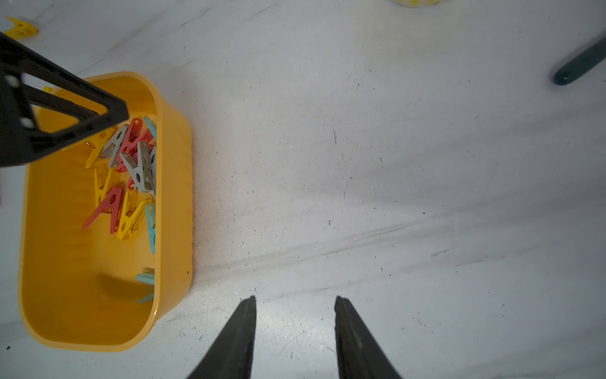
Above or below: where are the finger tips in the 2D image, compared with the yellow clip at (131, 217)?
below
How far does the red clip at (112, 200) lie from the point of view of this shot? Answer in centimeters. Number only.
26.8
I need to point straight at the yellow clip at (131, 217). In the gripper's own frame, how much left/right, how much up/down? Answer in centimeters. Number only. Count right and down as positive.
(-19.8, 5.3)
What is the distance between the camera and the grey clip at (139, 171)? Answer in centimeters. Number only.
24.1
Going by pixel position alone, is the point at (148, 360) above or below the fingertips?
below
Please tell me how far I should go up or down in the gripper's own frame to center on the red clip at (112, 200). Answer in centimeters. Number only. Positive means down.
4.4
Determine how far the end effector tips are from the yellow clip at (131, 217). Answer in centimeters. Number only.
25.3
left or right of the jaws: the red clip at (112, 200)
left
